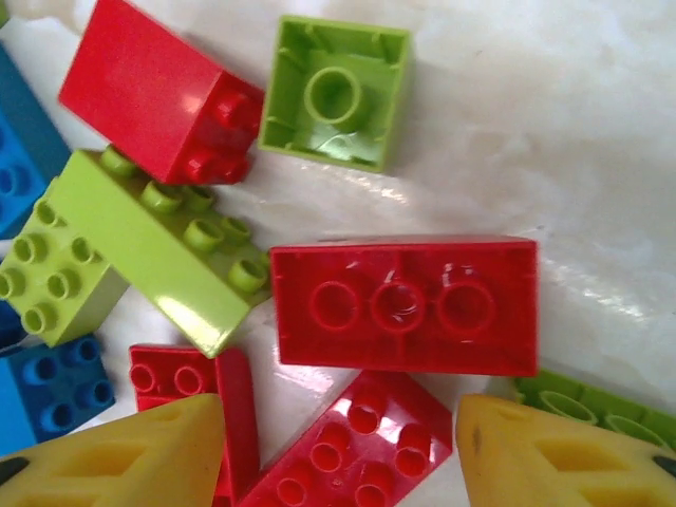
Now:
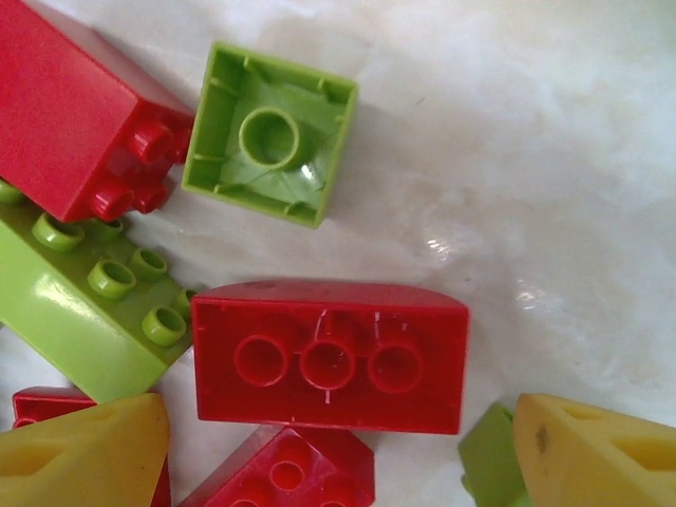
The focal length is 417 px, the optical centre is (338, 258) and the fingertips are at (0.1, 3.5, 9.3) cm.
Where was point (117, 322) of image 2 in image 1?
[209, 270]
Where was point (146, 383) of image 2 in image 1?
[235, 323]
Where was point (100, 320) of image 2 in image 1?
[196, 270]
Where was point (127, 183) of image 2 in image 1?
[214, 150]
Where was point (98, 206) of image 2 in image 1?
[192, 170]
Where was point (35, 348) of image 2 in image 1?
[151, 301]
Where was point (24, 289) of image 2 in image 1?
[140, 248]
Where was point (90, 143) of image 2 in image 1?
[183, 114]
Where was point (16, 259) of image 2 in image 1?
[134, 221]
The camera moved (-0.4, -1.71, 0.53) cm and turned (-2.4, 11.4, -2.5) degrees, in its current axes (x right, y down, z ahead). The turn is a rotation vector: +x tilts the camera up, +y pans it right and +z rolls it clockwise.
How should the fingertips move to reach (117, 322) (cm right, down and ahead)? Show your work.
Same point in image 1: (209, 270)
Lens distortion: small
Corrected for the turn = (209, 270) rotated by (2.4, -11.4, 2.5) degrees = (111, 245)
Shift in y = 245 − 322 = -77 px
Pixels from centre = 245 − 258 = -13 px
Depth = (focal length × move down − pixels from centre × move ahead) ÷ shift = (417 × (-1.71) − (-13) × 0.53) ÷ (-77) = (-713.07 − (-6.89)) ÷ (-77) = -706.18 ÷ (-77) = 9.2 cm
Right of the camera = (x − centre x) × depth ÷ focal length = (117 − 338) × 9.2 ÷ 417 = -4.9 cm
Down from the camera = (y − centre y) × depth ÷ focal length = (322 − 258) × 9.2 ÷ 417 = 1.4 cm
From the fingertips = (right, down, depth) − fingertips = (-4.9, 1.4, 9.2) − (0.1, 3.5, 9.3) = (-5.0, -2.1, -0.1) cm
Is that point where the fingertips would close? no
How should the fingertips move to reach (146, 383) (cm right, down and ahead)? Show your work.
Same point in image 1: (235, 323)
Lens distortion: small
Corrected for the turn = (235, 323) rotated by (2.4, -11.4, 2.5) degrees = (139, 303)
Shift in y = 303 − 383 = -80 px
Pixels from centre = 303 − 258 = 45 px
Depth = (focal length × move down − pixels from centre × move ahead) ÷ shift = (417 × (-1.71) − 45 × 0.53) ÷ (-80) = (-713.07 − 23.85) ÷ (-80) = -736.92 ÷ (-80) = 9.2 cm
Right of the camera = (x − centre x) × depth ÷ focal length = (146 − 338) × 9.2 ÷ 417 = -4.2 cm
Down from the camera = (y − centre y) × depth ÷ focal length = (383 − 258) × 9.2 ÷ 417 = 2.8 cm
From the fingertips = (right, down, depth) − fingertips = (-4.2, 2.8, 9.2) − (0.1, 3.5, 9.3) = (-4.3, -0.7, -0.1) cm
Is that point where the fingertips would close? maybe
